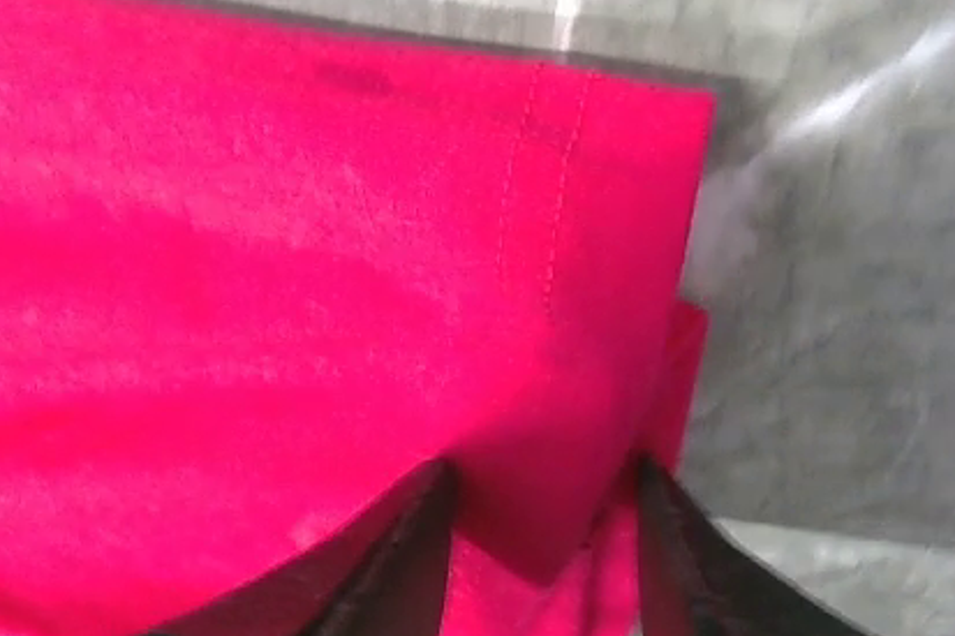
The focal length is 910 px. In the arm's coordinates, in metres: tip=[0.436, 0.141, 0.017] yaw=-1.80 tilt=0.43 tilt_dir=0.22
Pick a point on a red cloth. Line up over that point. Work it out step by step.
Red cloth: at (172, 271)
Where the gripper would land: (540, 483)
Gap right in the image: about -0.059 m
Gap up in the image: about 0.032 m
Image right, in the arm's axes = (cos(yaw), sin(yaw)) = (cos(-1.80), sin(-1.80)) = (-0.227, -0.974)
Image up, in the arm's axes = (-sin(yaw), cos(yaw)) = (0.974, -0.227)
Move = gap right * image right + gap up * image up = -0.059 * (-0.227, -0.974) + 0.032 * (0.974, -0.227) = (0.045, 0.050) m
New position = tip + move = (0.436, 0.141) + (0.045, 0.050) = (0.481, 0.191) m
Length of the move = sqrt(0.045^2 + 0.050^2) = 0.067 m
Lined up to begin with (within 0.02 m)? 0.067 >= 0.02, so no
